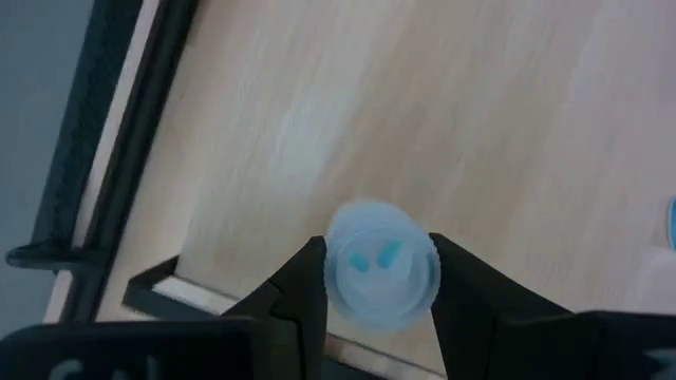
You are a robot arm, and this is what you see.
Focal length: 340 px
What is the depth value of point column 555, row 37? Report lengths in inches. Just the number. 5.7
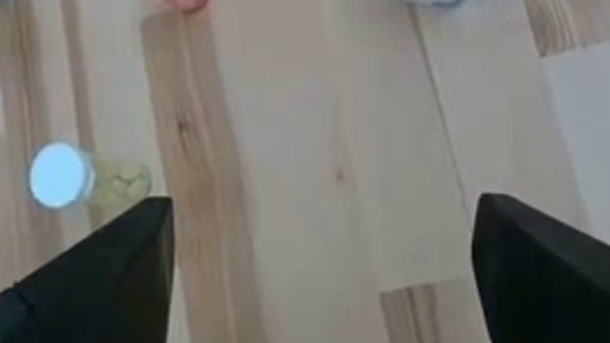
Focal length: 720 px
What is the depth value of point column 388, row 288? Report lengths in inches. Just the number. 12.3
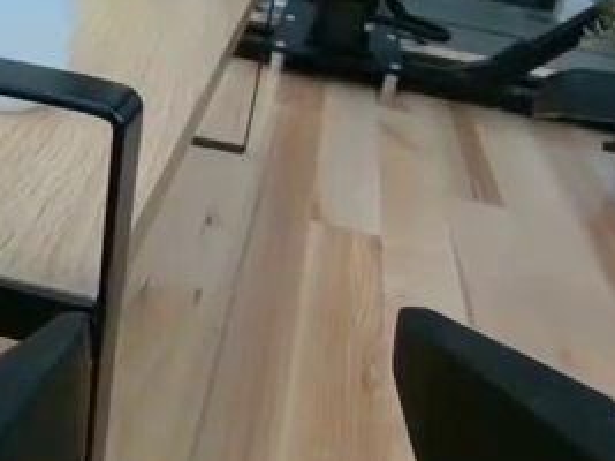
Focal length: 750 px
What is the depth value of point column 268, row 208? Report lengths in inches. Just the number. 18.5
